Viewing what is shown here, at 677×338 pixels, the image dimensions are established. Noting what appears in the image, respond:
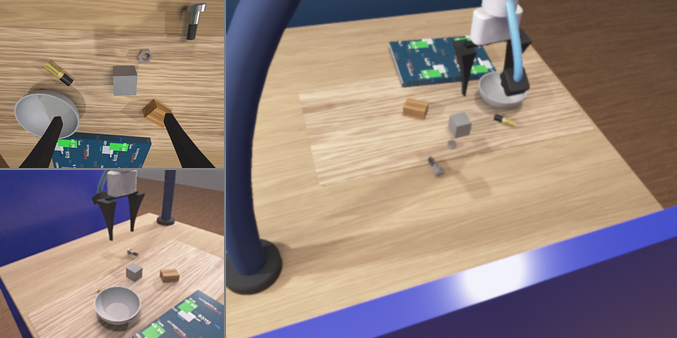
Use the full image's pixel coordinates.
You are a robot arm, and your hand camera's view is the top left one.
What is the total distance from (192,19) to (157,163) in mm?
379

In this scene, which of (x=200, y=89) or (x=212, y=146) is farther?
(x=212, y=146)

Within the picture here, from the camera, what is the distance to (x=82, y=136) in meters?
0.32

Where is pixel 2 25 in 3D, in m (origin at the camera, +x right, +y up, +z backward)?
(-0.161, 0.085, -0.203)

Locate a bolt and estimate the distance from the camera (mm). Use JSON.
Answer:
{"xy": [194, 18], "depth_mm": 180}

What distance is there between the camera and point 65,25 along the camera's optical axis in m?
0.20

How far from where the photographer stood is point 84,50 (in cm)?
22.0

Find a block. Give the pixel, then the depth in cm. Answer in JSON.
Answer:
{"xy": [124, 80], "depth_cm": 20.8}

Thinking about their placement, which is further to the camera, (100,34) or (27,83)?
(27,83)

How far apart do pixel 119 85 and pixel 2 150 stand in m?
0.38

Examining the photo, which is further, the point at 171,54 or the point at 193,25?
the point at 171,54

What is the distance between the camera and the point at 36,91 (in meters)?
0.23

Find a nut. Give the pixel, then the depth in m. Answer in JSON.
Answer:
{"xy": [147, 58], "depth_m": 0.222}

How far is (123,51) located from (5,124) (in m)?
0.31

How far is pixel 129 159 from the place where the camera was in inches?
13.91

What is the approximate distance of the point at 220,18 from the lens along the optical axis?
0.643ft

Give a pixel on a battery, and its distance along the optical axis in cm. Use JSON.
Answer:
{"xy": [58, 73], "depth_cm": 22.8}

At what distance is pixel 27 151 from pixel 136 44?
39.0 centimetres

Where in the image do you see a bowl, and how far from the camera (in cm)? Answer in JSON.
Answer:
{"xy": [44, 111], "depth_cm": 28.5}

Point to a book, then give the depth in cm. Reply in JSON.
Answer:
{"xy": [100, 151], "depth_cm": 33.5}

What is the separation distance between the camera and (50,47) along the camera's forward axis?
218mm

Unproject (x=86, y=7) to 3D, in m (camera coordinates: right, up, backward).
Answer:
(-0.036, 0.105, -0.190)

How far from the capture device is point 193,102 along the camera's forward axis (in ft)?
0.90
